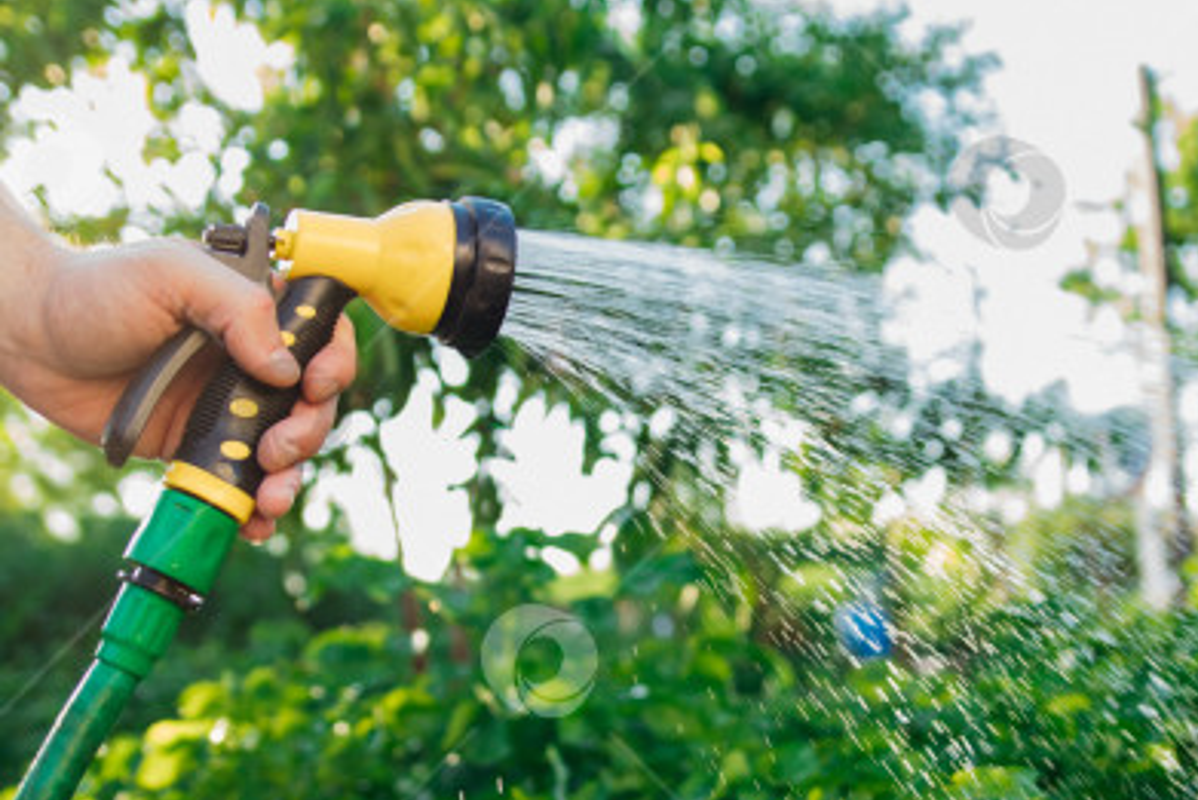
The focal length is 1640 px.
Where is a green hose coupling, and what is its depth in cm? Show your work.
Location: (163, 577)
Endpoints: (121, 669), (203, 504)
Apparent size = sqrt((203 - 121)^2 + (669 - 504)^2) = 184 px
Physical size: about 7.2 cm
Distance = focal length * physical size / apparent size = 1640 * 7.2 / 184 = 64.2 cm
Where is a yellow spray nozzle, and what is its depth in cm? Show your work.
Location: (415, 265)
Endpoints: (274, 240), (510, 283)
Apparent size = sqrt((510 - 274)^2 + (283 - 240)^2) = 240 px
Physical size: about 9.8 cm
Distance = focal length * physical size / apparent size = 1640 * 9.8 / 240 = 67.0 cm
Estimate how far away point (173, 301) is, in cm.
69.5
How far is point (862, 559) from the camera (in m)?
0.761
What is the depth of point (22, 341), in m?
0.745
